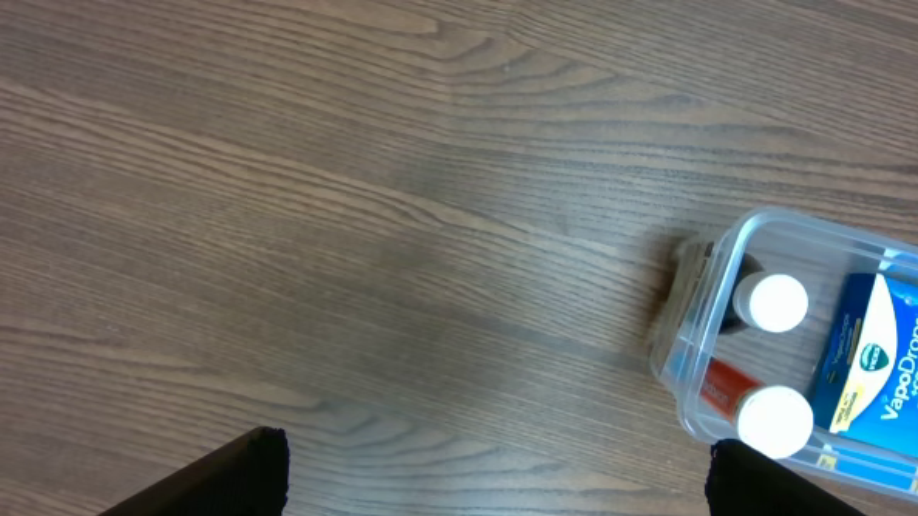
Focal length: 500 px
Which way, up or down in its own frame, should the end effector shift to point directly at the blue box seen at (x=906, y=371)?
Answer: down
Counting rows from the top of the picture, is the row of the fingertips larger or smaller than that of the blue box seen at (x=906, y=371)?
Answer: larger
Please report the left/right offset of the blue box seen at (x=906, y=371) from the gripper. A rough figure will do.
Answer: right by 278 millimeters
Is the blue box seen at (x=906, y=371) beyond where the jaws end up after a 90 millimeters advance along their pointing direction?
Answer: yes
